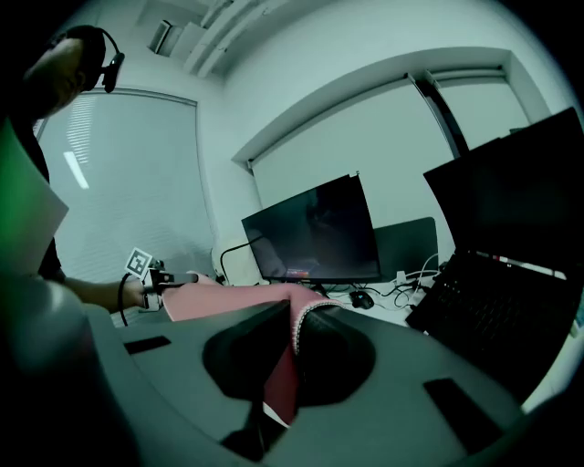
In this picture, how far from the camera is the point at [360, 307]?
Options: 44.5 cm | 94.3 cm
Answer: 44.5 cm
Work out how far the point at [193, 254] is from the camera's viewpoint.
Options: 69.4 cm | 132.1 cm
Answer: 69.4 cm
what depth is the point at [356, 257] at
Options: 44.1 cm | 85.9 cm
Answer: 44.1 cm
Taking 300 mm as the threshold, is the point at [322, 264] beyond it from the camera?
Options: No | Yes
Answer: Yes
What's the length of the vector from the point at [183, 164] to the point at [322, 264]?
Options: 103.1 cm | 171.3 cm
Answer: 103.1 cm
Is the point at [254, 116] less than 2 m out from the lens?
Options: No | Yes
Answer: Yes
